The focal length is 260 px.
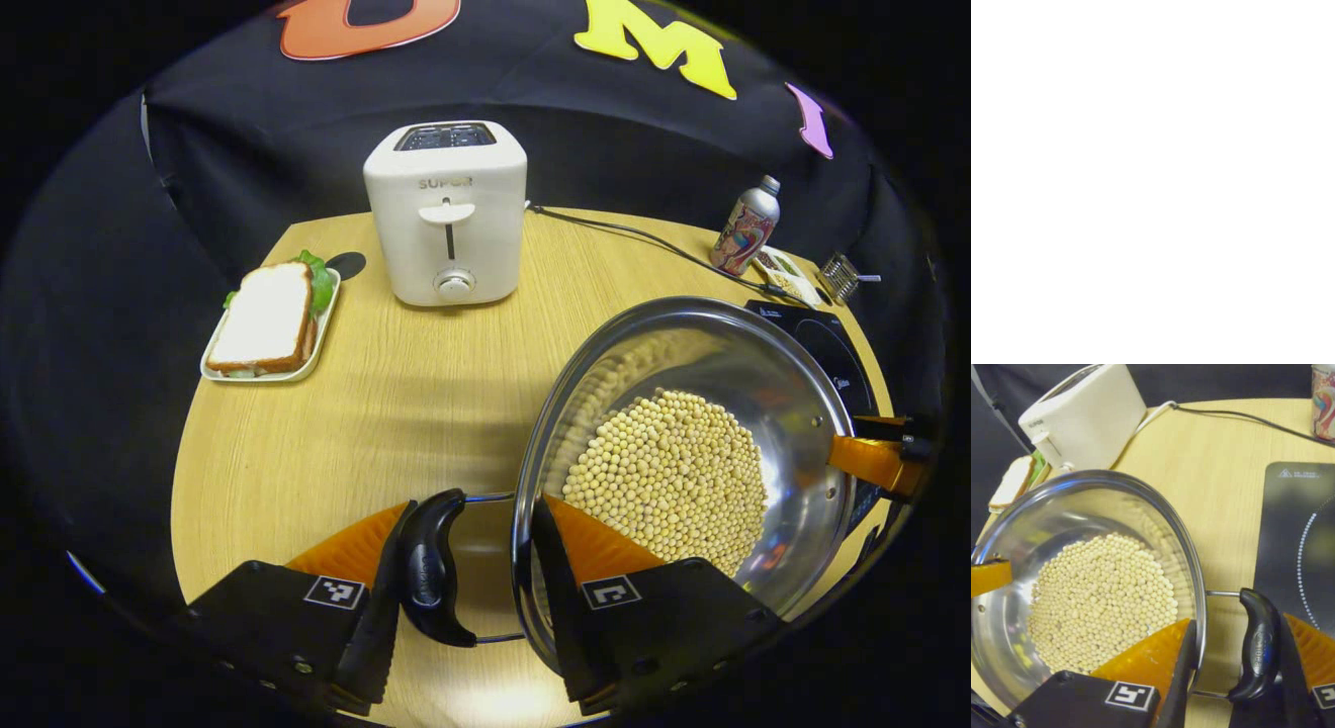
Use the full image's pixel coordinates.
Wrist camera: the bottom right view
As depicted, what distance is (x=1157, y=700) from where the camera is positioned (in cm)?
7.6

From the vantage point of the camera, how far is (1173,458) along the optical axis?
391mm

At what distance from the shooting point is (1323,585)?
6.88 inches

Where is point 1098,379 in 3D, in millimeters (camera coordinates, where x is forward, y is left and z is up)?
(331, 111, 287)

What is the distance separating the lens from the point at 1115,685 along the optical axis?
0.081 meters

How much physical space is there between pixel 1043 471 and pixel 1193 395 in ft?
1.304

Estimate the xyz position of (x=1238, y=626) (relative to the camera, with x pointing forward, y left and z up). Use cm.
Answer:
(22.3, -7.4, -8.6)

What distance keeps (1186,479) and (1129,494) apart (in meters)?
0.175

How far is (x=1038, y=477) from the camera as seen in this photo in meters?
0.480

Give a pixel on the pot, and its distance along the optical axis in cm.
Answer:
[1052, 514], 26.2 cm

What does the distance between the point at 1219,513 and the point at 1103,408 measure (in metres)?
0.269

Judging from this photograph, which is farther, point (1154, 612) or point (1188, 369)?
point (1188, 369)

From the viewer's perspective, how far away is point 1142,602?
222 millimetres

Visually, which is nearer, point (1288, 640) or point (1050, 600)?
point (1288, 640)

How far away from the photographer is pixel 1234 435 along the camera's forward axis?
36.7 centimetres

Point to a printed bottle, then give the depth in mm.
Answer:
[1334,390], 206 mm

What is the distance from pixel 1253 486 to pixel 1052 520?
24.4cm

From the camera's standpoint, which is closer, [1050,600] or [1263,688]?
[1263,688]

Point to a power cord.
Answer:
[1270, 426]

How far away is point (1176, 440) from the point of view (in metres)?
0.416
